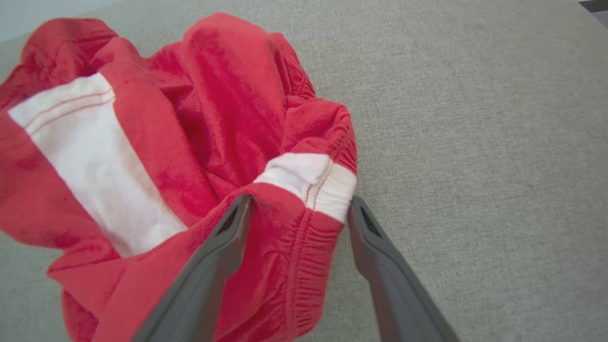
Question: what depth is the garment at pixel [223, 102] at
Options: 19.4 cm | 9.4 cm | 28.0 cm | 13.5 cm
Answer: 13.5 cm

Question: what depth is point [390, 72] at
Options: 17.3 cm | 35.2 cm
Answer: 17.3 cm

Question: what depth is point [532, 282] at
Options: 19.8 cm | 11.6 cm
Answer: 11.6 cm

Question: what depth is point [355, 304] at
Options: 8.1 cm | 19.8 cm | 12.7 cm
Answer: 12.7 cm

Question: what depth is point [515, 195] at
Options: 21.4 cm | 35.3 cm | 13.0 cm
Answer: 13.0 cm

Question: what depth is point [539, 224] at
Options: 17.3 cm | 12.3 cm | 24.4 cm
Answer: 12.3 cm

